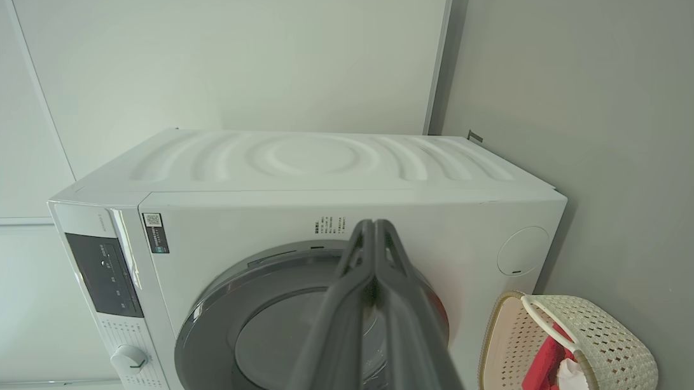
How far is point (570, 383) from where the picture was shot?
364 mm

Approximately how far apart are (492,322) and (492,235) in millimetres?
161

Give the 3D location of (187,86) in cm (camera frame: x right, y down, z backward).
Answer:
(-35.6, -24.4, -71.5)

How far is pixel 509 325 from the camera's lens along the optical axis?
456mm

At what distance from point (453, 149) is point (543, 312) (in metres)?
0.28

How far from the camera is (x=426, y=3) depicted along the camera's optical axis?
70.2 cm

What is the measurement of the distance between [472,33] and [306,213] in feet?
1.85

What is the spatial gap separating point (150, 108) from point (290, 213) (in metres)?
0.58

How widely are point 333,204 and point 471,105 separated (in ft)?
1.56

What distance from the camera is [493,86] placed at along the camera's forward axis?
1.939 feet

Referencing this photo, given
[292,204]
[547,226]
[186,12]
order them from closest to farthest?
[292,204]
[547,226]
[186,12]

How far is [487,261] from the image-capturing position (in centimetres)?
41.9

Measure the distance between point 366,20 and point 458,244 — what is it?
563 millimetres

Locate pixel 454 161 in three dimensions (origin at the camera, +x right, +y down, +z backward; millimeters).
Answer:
(167, -51, -479)

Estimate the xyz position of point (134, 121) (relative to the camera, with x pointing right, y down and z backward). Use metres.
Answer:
(-0.485, -0.169, -0.729)

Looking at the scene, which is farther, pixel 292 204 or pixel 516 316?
pixel 516 316

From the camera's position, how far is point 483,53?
0.62 m

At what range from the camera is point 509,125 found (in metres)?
0.55

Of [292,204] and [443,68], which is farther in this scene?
[443,68]

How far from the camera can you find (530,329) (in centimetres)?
45.4

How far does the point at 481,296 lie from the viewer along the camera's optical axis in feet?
1.48

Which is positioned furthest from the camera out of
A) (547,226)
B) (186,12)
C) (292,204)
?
(186,12)
